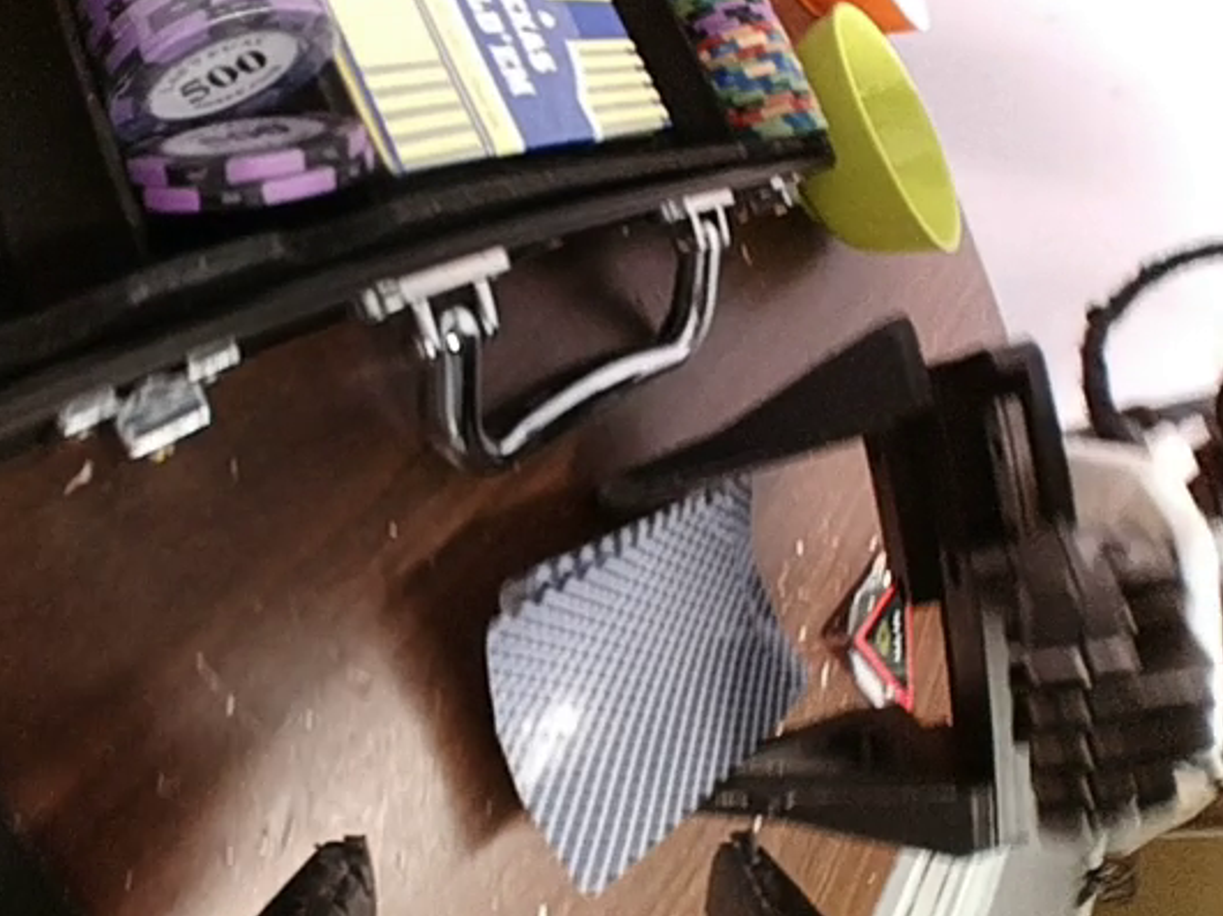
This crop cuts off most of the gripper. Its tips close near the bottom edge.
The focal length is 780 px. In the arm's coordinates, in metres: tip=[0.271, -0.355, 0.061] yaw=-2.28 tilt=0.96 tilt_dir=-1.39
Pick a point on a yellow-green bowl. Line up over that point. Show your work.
Yellow-green bowl: pixel (884, 199)
Where the gripper would land: (354, 819)
Gap right in the image ~ 0.170 m
Gap up in the image ~ 0.191 m
Image right, in the arm's axes = (cos(yaw), sin(yaw)) = (cos(-2.28), sin(-2.28)) = (-0.651, -0.759)
Image up, in the arm's axes = (-sin(yaw), cos(yaw)) = (0.759, -0.651)
Move = gap right * image right + gap up * image up = 0.170 * (-0.651, -0.759) + 0.191 * (0.759, -0.651) = (0.034, -0.253) m
New position = tip + move = (0.271, -0.355) + (0.034, -0.253) = (0.305, -0.608) m
Distance to move = sqrt(0.034**2 + (-0.253)**2) = 0.255 m
Lined up already (within 0.02 m)? 0.255 >= 0.02, so no
